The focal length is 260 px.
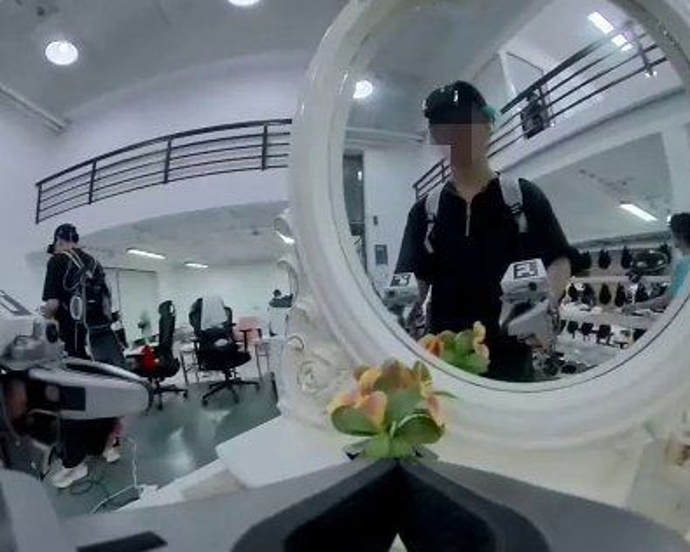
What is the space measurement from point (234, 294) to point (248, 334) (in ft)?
4.761

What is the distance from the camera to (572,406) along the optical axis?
0.518 feet

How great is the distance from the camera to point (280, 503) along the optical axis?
0.188 ft

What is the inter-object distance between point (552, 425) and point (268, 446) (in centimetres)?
36.3

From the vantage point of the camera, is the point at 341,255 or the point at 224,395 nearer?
the point at 341,255

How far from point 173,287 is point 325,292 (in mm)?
5246

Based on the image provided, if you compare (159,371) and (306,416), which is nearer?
(306,416)

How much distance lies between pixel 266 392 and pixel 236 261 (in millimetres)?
2600

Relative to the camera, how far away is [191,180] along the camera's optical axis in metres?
3.647

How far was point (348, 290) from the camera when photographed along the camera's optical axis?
326 millimetres

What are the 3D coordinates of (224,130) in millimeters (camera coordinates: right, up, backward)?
(-1803, 2164, -3756)

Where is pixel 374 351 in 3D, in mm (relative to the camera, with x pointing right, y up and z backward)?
(32, -84, -285)

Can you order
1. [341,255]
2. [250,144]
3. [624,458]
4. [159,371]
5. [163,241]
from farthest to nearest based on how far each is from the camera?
1. [163,241]
2. [250,144]
3. [159,371]
4. [341,255]
5. [624,458]

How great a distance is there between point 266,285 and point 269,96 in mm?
3009

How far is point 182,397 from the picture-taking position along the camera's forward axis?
2901 millimetres

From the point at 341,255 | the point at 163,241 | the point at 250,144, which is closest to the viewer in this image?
the point at 341,255

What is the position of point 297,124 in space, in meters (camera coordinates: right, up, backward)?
(-0.072, 0.218, -0.376)

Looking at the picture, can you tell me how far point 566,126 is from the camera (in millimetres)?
2049

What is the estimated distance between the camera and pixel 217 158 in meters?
3.727

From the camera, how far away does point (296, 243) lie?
0.371 metres

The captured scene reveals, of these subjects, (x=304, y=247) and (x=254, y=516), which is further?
(x=304, y=247)

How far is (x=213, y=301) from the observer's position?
3169mm

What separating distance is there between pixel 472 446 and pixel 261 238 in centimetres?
487.5
